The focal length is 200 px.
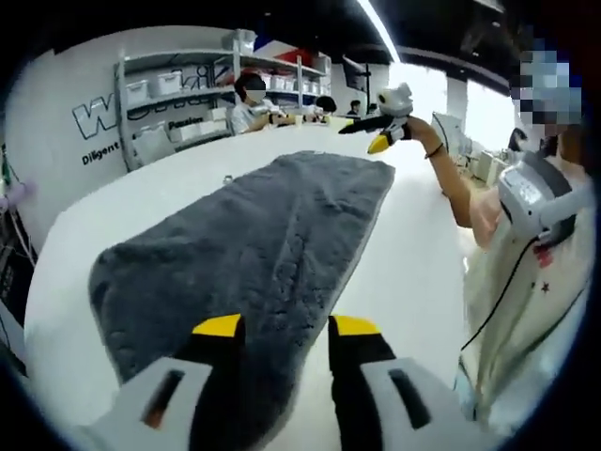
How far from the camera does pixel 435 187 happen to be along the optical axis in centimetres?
43.2

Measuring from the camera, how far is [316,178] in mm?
417

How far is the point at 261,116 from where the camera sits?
5.143 ft

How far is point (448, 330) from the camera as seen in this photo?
0.13 m

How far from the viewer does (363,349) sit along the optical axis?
0.07 meters

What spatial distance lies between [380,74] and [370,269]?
20.008 ft

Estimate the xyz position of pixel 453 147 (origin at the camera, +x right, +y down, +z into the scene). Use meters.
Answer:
(3.960, -1.999, 3.517)

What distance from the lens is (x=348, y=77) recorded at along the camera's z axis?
1554 millimetres

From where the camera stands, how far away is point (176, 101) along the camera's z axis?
1790 millimetres

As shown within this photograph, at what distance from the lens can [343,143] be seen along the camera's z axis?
88.4 cm

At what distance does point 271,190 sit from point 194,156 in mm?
653

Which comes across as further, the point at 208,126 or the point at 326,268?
the point at 208,126

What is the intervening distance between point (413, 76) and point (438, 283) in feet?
19.81

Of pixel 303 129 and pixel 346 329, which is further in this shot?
pixel 303 129

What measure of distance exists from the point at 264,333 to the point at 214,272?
88 millimetres

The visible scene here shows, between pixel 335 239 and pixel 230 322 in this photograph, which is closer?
pixel 230 322

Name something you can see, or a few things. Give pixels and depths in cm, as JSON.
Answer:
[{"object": "grey towel", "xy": [254, 254], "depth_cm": 22.4}, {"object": "white table", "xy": [413, 254], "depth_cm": 22.9}]

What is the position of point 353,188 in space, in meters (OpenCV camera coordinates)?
(0.115, -0.076, 0.383)
